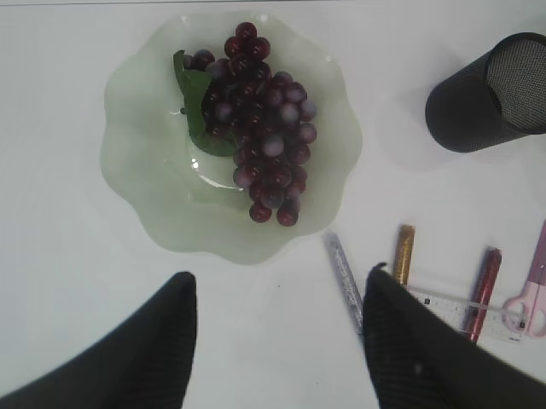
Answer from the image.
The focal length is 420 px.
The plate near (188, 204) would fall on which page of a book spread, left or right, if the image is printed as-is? left
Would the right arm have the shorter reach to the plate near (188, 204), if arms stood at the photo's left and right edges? no
